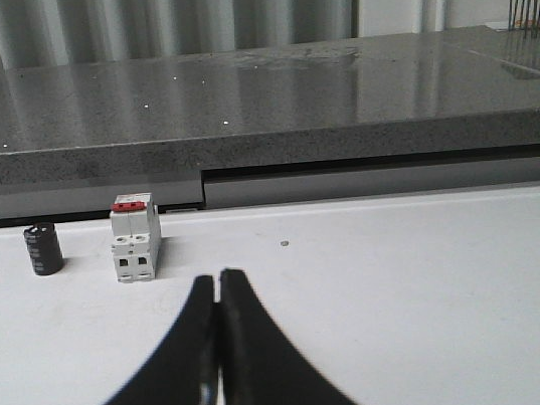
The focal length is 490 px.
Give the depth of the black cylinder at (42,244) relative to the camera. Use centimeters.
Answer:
Close to 48.7 cm.
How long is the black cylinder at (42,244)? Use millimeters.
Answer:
I make the black cylinder at (42,244) about 52 mm.
